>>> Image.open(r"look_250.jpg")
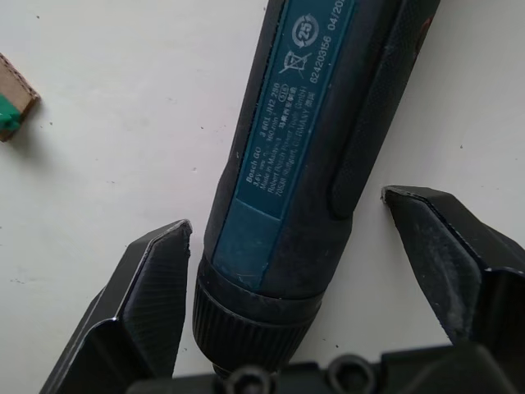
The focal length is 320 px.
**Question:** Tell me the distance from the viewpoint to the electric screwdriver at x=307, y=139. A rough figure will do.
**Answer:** Around 7 centimetres

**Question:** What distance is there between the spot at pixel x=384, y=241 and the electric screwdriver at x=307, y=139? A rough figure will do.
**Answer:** Around 5 centimetres

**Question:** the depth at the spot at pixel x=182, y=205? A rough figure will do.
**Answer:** Around 11 centimetres

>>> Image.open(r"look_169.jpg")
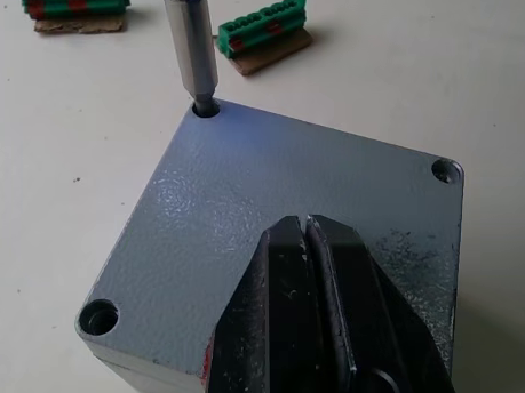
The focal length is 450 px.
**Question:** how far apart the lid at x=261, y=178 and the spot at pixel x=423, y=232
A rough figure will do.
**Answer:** Around 4 centimetres

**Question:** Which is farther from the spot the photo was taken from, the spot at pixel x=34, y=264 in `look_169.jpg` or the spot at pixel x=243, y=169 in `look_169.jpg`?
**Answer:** The spot at pixel x=34, y=264 in `look_169.jpg`

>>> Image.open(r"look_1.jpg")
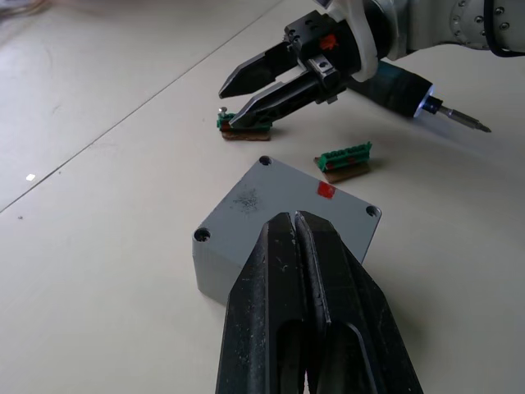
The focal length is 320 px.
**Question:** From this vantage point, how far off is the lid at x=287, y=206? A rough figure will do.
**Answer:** Around 18 centimetres

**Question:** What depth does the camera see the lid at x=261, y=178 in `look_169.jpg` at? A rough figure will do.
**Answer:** Around 12 centimetres

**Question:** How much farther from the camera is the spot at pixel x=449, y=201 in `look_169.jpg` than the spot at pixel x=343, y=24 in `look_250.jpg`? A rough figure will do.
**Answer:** 5 centimetres

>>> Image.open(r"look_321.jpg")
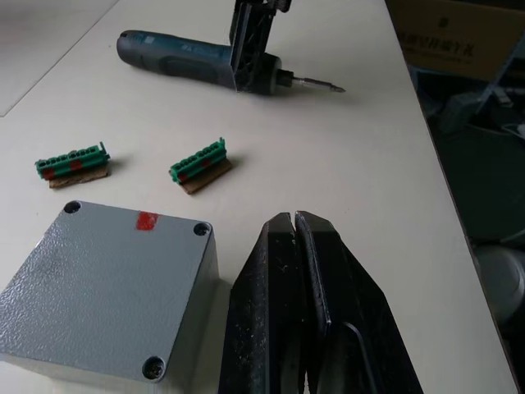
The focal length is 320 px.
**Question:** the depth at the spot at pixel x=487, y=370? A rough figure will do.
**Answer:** Around 17 centimetres

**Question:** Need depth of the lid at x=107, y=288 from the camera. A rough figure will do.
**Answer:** Around 13 centimetres

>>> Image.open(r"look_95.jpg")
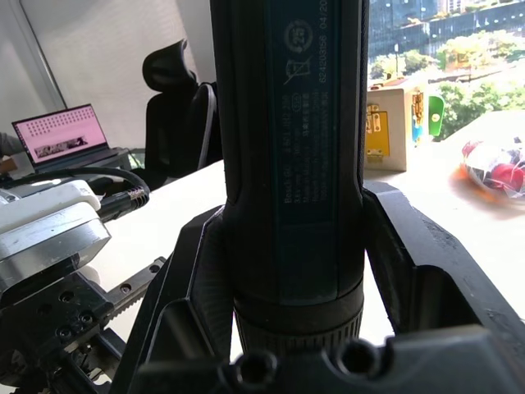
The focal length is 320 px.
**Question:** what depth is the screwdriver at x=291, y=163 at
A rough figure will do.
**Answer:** Around 7 centimetres

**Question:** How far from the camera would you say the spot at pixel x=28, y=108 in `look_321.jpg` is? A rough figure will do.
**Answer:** Around 29 centimetres

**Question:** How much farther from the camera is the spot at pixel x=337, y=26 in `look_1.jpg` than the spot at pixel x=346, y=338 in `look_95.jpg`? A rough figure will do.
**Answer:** 14 centimetres

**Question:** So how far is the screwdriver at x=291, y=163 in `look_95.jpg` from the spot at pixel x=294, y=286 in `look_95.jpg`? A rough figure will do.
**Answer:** Around 3 centimetres

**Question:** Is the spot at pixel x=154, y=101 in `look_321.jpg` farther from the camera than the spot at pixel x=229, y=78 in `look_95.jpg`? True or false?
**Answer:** True

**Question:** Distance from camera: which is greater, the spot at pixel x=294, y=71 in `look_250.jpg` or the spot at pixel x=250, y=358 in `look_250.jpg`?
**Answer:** The spot at pixel x=250, y=358 in `look_250.jpg`

